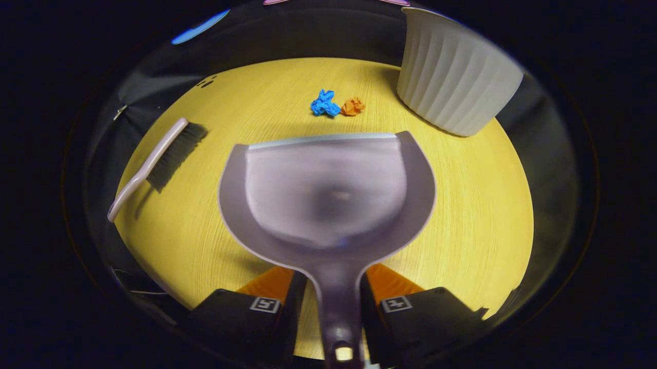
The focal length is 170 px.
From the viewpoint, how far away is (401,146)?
0.168 m

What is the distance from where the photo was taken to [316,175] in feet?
0.553

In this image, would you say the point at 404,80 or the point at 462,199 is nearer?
the point at 462,199

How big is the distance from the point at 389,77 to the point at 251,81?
34.3 centimetres

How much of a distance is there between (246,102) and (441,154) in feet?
1.158

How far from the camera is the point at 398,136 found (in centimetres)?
17.1

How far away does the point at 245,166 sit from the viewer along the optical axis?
0.170 m

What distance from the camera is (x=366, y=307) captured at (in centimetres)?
7.3

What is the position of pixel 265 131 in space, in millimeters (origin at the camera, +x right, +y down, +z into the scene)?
(-90, -91, 206)

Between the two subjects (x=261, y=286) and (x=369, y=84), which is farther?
(x=369, y=84)

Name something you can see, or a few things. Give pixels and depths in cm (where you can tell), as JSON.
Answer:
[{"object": "yellow bench", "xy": [477, 215]}, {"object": "dustpan", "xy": [328, 192], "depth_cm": 16.3}]

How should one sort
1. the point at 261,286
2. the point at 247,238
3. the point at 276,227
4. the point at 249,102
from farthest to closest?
the point at 249,102
the point at 276,227
the point at 247,238
the point at 261,286

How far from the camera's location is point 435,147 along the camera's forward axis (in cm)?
19.3

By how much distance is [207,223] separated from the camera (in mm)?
150

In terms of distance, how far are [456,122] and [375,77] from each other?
0.734ft

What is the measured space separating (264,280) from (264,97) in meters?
0.322

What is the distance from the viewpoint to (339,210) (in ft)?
0.513

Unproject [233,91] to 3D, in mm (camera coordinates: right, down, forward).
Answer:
(-231, -267, 278)
